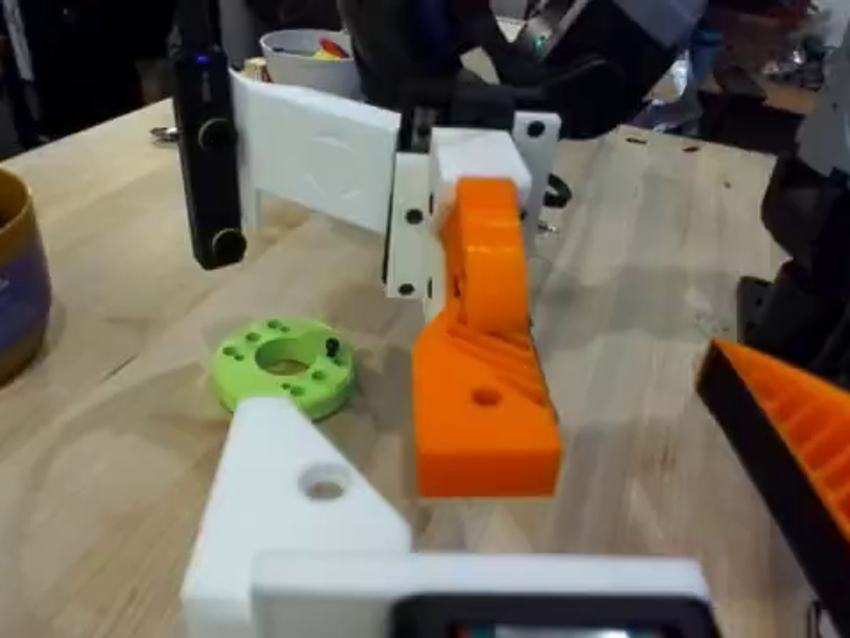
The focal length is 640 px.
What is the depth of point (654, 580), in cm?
10.2
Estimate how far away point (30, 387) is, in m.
0.393
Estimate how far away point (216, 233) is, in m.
0.362
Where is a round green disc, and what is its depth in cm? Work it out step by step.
Location: (287, 360)
Endpoints: (213, 369), (353, 369)
Size in pixels = 353 − 213 = 140 px
Physical size ≈ 8.5 cm
Depth = focal length × physical size ÷ size in pixels = 640 × 8.5 ÷ 140 = 38.9 cm
